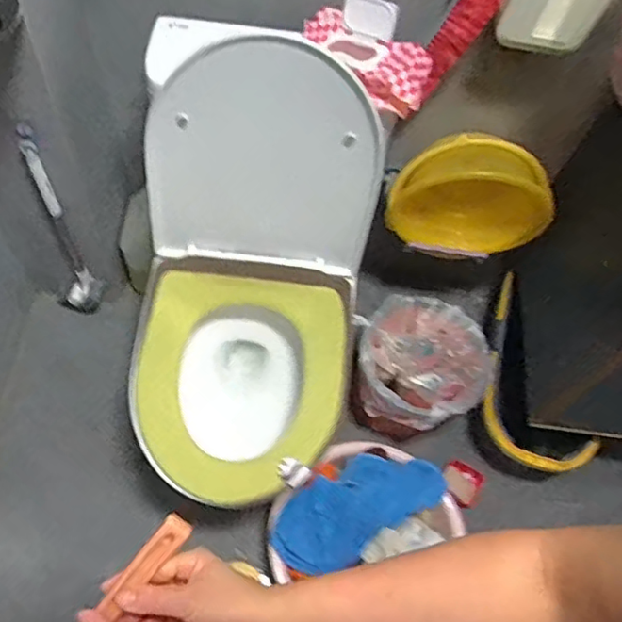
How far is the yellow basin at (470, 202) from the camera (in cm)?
121.0
